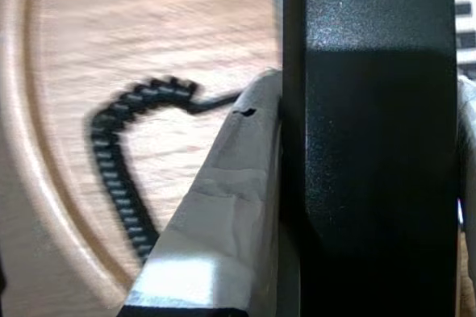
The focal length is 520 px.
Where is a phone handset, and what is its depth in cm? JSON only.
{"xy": [369, 19], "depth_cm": 9.7}
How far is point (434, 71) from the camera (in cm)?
9.6
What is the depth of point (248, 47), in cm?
27.8
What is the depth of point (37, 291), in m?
0.823
